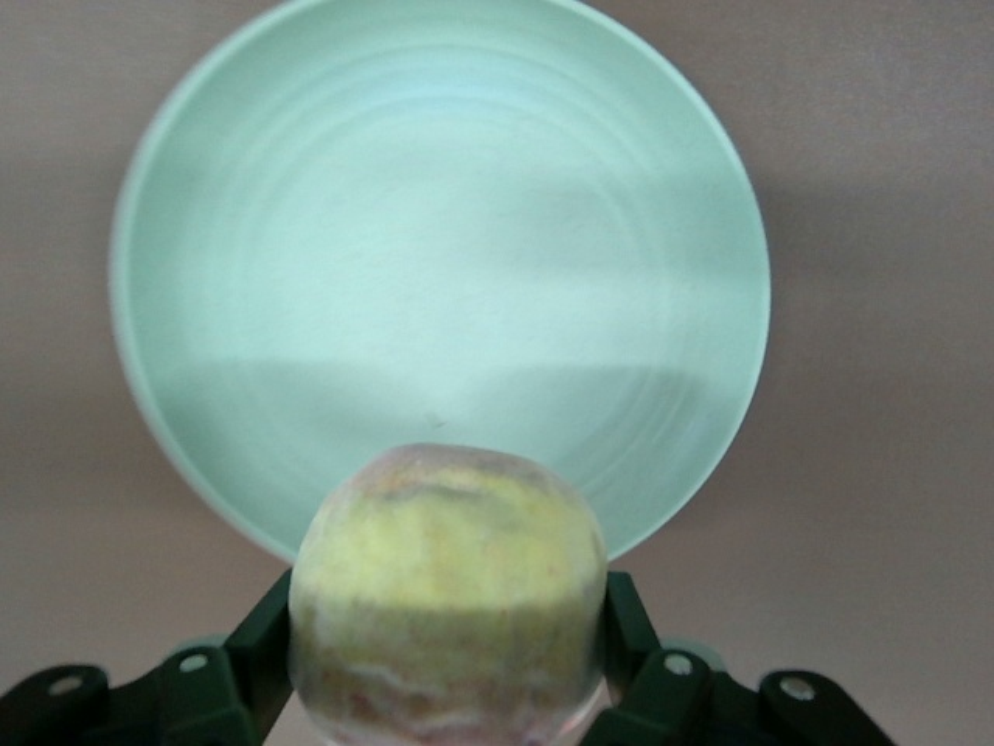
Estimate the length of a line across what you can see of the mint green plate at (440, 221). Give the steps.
True size: about 22.5 cm
Opposite edges: (112, 281), (768, 275)
Size in pixels = sqrt((768 - 112)^2 + (281 - 275)^2) = 656 px
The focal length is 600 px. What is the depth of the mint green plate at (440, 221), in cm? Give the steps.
Distance from the camera = focal length * true size / size in pixels = 600 * 22.5 / 656 = 20.6 cm
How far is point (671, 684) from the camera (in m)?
0.104
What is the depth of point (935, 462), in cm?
26.3
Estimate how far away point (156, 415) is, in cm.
22.0
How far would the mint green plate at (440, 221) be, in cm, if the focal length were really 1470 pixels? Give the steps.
Distance from the camera = focal length * true size / size in pixels = 1470 * 22.5 / 656 = 50.4 cm
